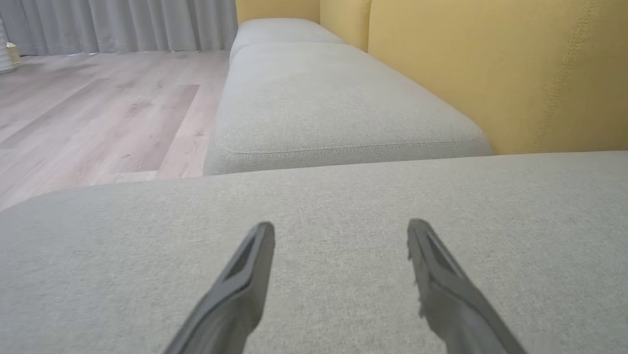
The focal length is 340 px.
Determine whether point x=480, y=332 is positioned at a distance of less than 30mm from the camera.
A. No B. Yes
A
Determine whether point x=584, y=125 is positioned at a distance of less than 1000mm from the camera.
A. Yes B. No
A
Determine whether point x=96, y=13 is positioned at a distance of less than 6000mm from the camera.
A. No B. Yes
B
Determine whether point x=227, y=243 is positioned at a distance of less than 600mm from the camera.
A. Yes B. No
A
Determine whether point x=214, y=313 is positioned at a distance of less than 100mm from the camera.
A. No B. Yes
B
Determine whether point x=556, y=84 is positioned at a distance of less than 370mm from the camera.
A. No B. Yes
A
